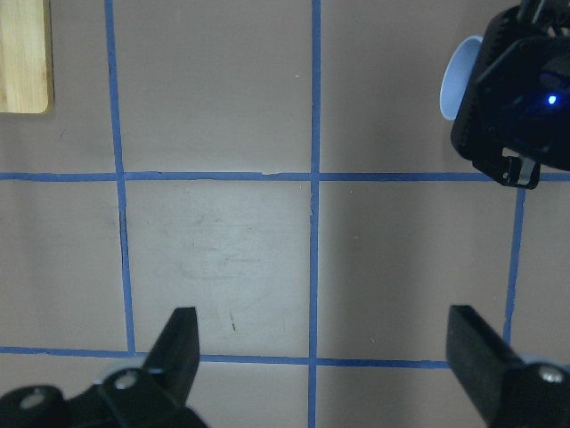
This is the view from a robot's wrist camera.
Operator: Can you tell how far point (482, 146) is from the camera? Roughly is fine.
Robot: approximately 0.28 m
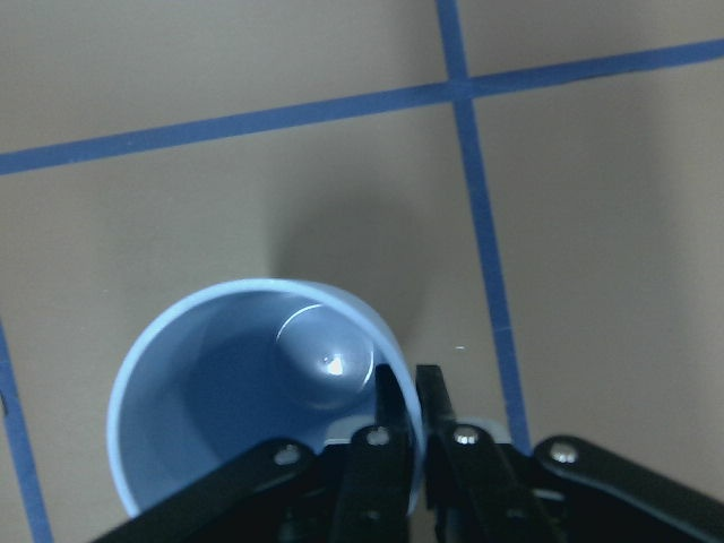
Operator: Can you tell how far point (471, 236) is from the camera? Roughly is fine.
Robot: approximately 0.25 m
